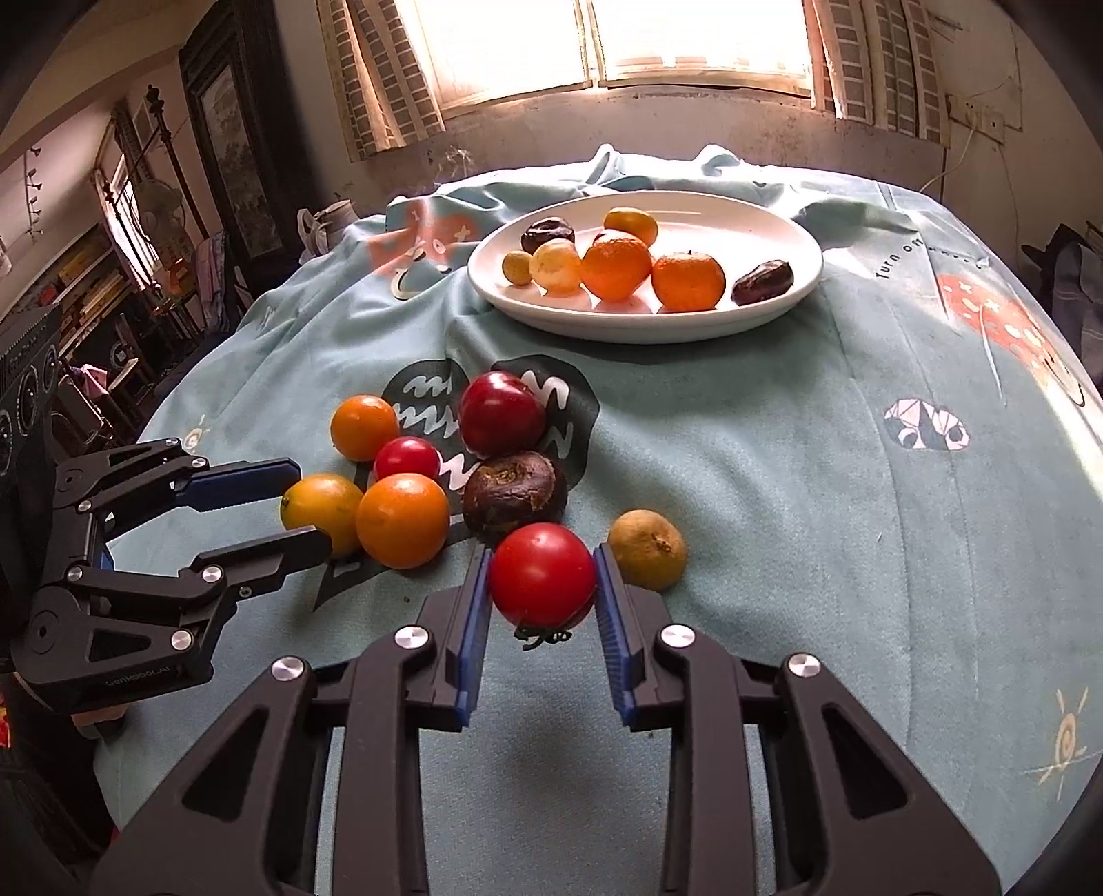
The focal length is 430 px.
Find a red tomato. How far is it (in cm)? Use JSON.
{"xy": [542, 575], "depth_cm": 10.2}
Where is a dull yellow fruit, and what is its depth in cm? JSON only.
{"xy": [648, 549], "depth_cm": 12.9}
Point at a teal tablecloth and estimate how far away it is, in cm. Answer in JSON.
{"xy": [792, 551], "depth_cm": 12.6}
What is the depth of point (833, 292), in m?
0.225
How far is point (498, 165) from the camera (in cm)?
104.0
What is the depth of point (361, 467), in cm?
21.4
